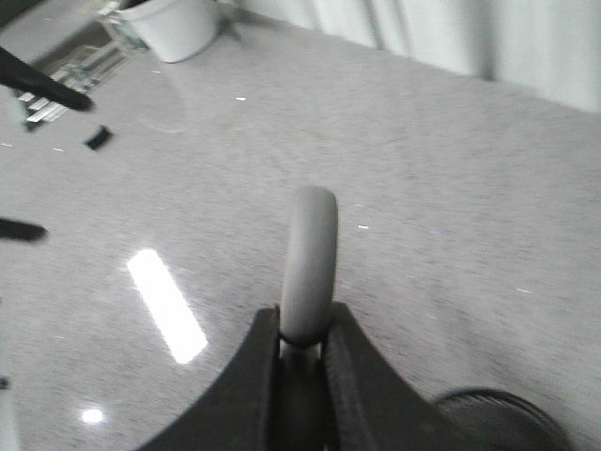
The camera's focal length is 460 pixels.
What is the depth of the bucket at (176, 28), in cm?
86.8
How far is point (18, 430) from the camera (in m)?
0.462
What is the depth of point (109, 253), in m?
0.601
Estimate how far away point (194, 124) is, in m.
0.741
